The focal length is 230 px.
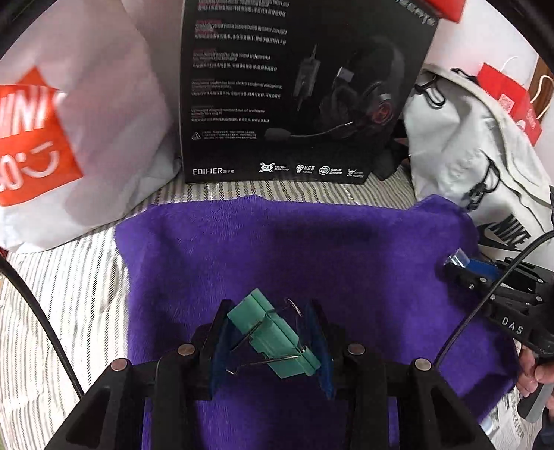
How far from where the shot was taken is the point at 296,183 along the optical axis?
0.802ft

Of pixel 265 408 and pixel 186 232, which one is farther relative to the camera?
pixel 186 232

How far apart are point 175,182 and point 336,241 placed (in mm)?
164

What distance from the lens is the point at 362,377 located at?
0.057 m

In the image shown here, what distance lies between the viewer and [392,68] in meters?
0.152

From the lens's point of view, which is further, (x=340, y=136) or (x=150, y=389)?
(x=340, y=136)

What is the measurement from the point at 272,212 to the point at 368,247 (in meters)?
0.094

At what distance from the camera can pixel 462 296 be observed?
0.606 ft

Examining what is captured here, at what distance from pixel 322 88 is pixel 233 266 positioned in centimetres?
16.0

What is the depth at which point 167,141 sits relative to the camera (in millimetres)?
181

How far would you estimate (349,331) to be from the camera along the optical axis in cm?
14.5

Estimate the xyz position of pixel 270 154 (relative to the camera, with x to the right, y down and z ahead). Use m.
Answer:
(-0.006, -0.067, 0.211)

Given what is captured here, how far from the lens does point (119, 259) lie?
0.500ft

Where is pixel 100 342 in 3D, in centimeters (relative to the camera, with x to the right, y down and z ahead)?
(-12.3, 7.8, 10.8)

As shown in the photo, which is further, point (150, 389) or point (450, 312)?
point (450, 312)

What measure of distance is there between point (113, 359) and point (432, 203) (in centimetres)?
33.5

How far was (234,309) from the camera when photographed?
0.098 metres
